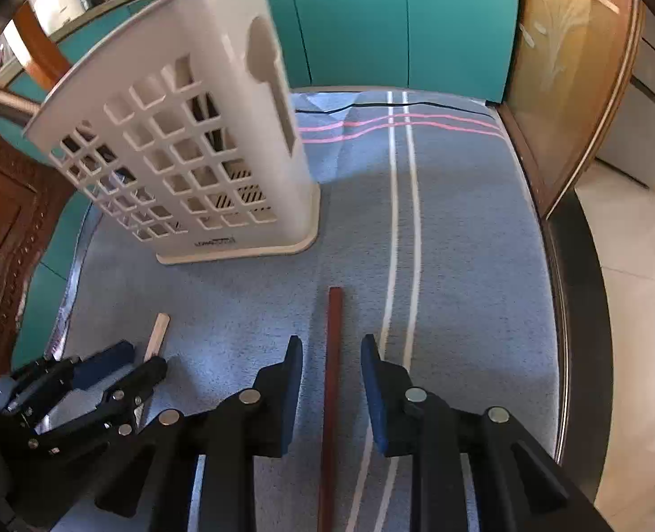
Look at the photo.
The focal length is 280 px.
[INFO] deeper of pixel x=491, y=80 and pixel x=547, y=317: pixel x=491, y=80
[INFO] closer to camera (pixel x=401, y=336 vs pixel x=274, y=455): pixel x=274, y=455
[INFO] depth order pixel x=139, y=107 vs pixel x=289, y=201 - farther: pixel x=289, y=201
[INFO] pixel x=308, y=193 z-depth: 0.170 metres
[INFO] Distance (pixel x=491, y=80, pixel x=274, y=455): 1.287 metres
